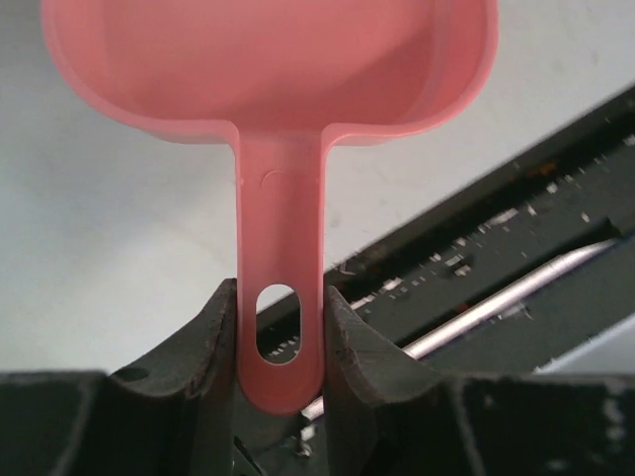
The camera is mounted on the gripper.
I want to know how far the surface at <409, 46> is from the camera. Answer in cm.
Answer: 14.8
Tell me which of the surface at <192, 160> and the surface at <104, 394> sits nearer to the lens.
Answer: surface at <104, 394>
Which is the closer of the two, the surface at <520, 353> or the surface at <333, 307>?
Answer: surface at <333, 307>
Along the viewing direction, how far away is the surface at <308, 252>? Answer in cm.
Answer: 12.8
From the surface at <463, 18>, how far is the surface at <192, 160>? Answer in cm.
Answer: 13.7
What's the straight distance from the surface at <520, 353> over to the surface at <333, 307>? Answer in cm.
Answer: 23.0
If I drew a straight line from the surface at <308, 252> to the surface at <104, 394>, how long would it be? Answer in cm.
Answer: 9.4
